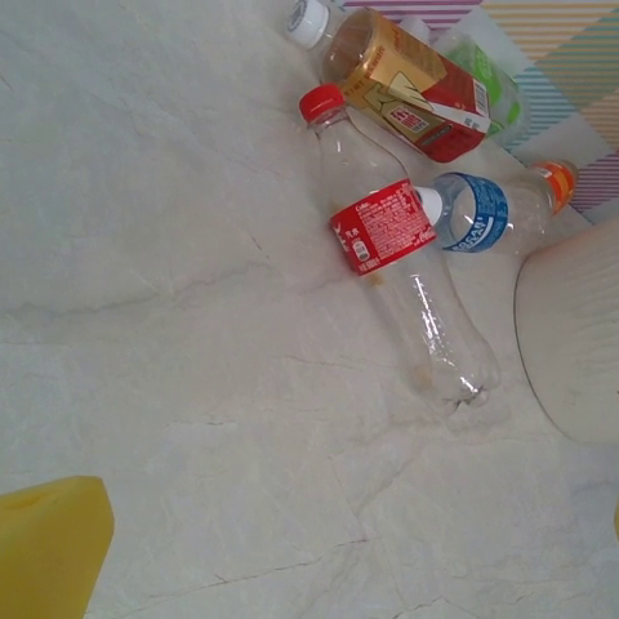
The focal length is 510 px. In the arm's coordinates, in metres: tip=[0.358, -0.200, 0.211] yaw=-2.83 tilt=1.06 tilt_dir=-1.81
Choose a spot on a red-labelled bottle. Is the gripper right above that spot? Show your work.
Red-labelled bottle: at (382, 226)
Where the gripper would land: (69, 509)
Offset right in the picture ≈ 0.137 m
Offset up in the picture ≈ 0.171 m
Picture right, in the arm's axes = (cos(yaw), sin(yaw)) = (cos(-2.83), sin(-2.83)) = (-0.952, -0.307)
Picture up, in the arm's axes = (-sin(yaw), cos(yaw)) = (0.307, -0.952)
Move = offset right × picture right + offset up × picture up = 0.137 × (-0.952, -0.307) + 0.171 × (0.307, -0.952) = (-0.078, -0.205) m
Target = tip + move = (0.358, -0.200) + (-0.078, -0.205) = (0.280, -0.405) m
Distance to move = √((-0.078)² + (-0.205)²) = 0.219 m
Lined up (within 0.02 m)? 0.219 ≥ 0.02, so no
